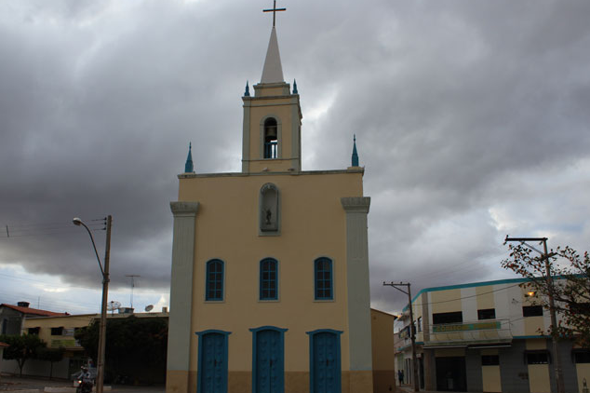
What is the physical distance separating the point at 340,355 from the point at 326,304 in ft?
5.83

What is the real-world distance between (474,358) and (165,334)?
2124cm

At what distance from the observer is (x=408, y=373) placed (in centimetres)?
5358

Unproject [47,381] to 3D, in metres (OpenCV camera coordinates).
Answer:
(-19.27, 14.41, 43.27)

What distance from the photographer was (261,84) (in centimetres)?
2334

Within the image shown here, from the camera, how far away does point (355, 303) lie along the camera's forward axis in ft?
63.5

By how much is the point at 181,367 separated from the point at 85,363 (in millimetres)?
29701

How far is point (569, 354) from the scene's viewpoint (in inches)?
1282

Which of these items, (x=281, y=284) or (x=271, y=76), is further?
(x=271, y=76)

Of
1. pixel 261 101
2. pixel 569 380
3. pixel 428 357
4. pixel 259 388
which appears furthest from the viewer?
pixel 428 357

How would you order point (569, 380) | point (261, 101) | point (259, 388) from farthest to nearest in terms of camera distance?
point (569, 380) > point (261, 101) > point (259, 388)

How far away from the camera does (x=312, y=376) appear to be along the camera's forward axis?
19.0 m

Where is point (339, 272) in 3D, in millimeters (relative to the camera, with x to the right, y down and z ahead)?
(1580, 2714, 19904)

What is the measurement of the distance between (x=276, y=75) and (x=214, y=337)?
11022 millimetres

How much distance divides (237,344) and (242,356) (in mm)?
449

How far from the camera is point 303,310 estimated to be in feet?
64.6

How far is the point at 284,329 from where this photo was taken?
64.2 feet

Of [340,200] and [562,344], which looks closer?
[340,200]

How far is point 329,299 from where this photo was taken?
19.7m

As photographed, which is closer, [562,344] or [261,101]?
[261,101]

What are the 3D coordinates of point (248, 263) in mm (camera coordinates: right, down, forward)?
(-1724, 2441, 20414)

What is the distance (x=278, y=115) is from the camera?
74.9 ft

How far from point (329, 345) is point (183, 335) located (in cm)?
522
